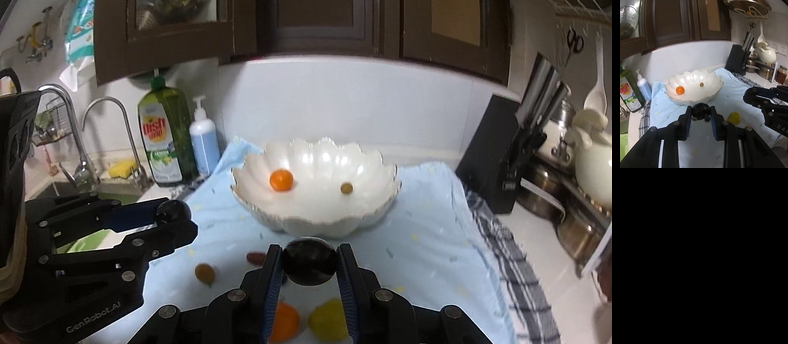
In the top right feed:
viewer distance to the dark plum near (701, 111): 0.10 m
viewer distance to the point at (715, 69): 0.61 m
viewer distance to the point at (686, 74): 0.49 m
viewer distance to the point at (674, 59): 0.43 m
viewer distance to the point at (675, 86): 0.43 m
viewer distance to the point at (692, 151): 0.16 m
